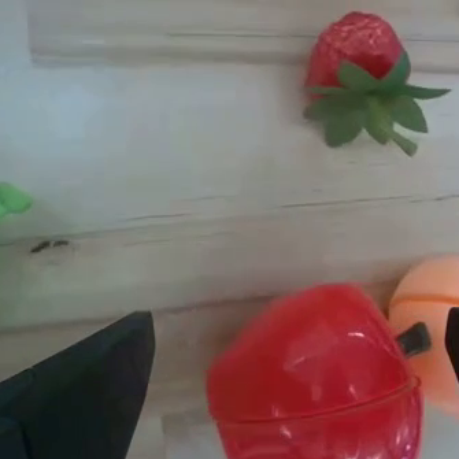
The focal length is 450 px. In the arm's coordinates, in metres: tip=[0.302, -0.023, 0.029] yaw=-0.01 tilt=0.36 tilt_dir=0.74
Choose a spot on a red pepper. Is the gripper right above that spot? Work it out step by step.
Red pepper: pixel (315, 387)
Going straight down, the gripper lands at: (297, 321)
Offset right in the image ≈ 0.002 m
Offset up in the image ≈ -0.014 m
Image right, in the arm's axes = (cos(yaw), sin(yaw)) = (cos(-0.01), sin(-0.01)) = (1.000, -0.010)
Image up, in the arm's axes = (-sin(yaw), cos(yaw)) = (0.010, 1.000)
Move = offset right × image right + offset up × image up = 0.002 × (1.000, -0.010) + (-0.014) × (0.010, 1.000) = (0.002, -0.014) m
Goal = tip + move = (0.302, -0.023) + (0.002, -0.014) = (0.304, -0.037) m
Distance to move = √(0.002² + (-0.014)²) = 0.014 m
Lined up (within 0.02 m)? 0.014 < 0.02, so yes
